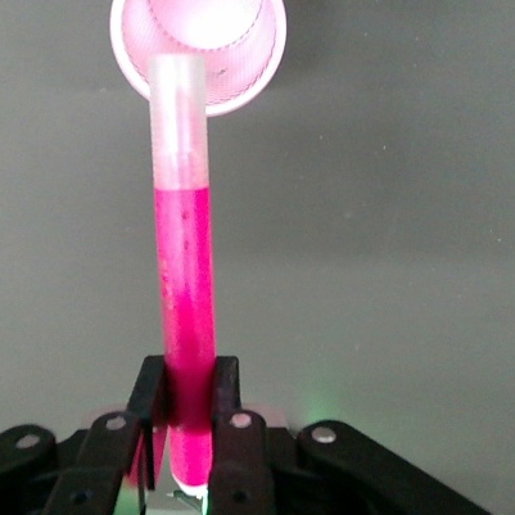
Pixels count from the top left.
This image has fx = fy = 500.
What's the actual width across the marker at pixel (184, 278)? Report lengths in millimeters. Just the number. 16
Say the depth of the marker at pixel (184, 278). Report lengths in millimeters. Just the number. 141
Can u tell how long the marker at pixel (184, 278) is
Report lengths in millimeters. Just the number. 131
